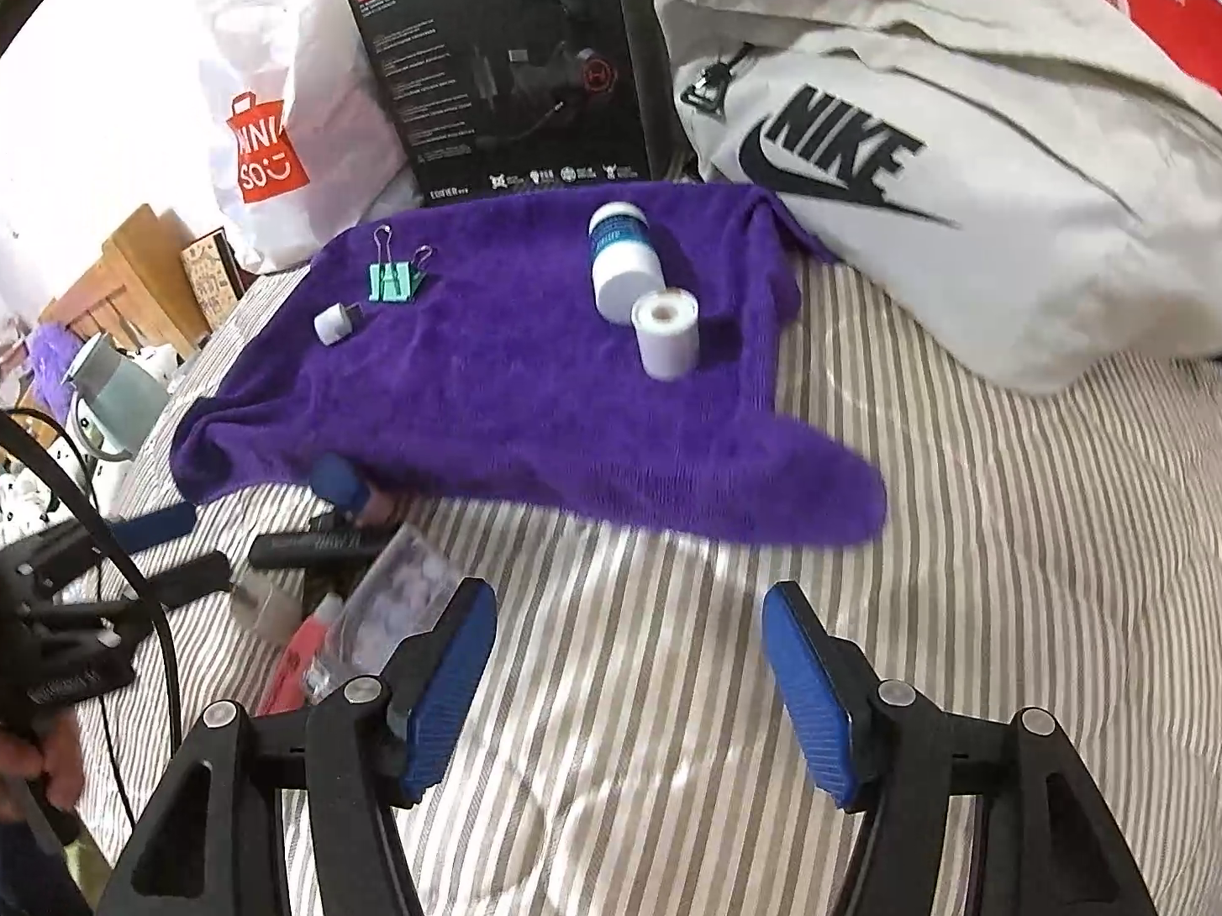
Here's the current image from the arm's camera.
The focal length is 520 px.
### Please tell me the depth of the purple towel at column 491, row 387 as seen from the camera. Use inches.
10.0

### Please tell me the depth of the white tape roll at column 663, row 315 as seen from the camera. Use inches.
9.0

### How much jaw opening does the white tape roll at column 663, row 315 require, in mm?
27

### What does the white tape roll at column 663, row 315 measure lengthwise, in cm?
4.0

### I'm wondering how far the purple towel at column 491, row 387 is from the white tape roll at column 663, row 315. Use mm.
94

